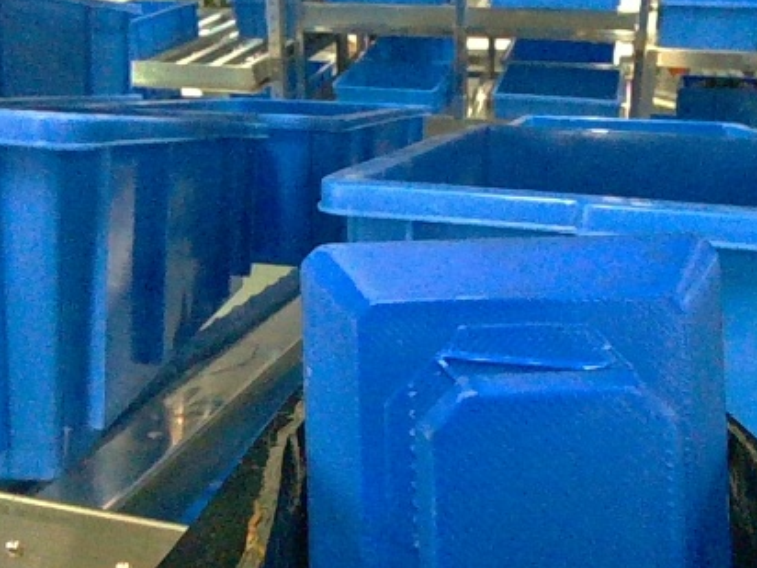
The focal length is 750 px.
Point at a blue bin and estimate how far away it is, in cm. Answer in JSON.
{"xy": [517, 397], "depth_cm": 6.7}
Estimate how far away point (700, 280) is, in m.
0.075
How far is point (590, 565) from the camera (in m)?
0.070
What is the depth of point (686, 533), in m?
0.072
